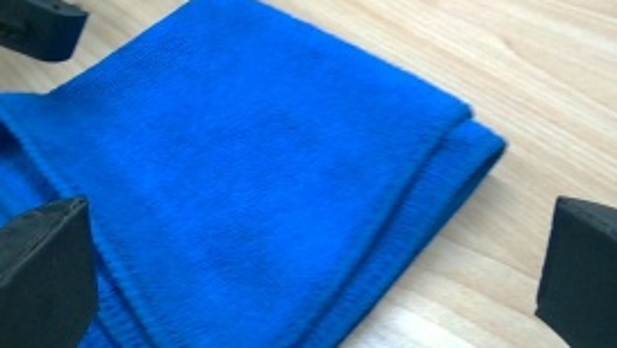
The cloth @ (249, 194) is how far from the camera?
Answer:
~17.3 centimeters.
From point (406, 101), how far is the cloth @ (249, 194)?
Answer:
~6.4 centimeters.
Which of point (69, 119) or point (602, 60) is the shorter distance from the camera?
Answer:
Point (69, 119).
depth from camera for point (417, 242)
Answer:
~15.7 centimeters.
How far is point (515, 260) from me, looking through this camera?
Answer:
~16.6 centimeters.
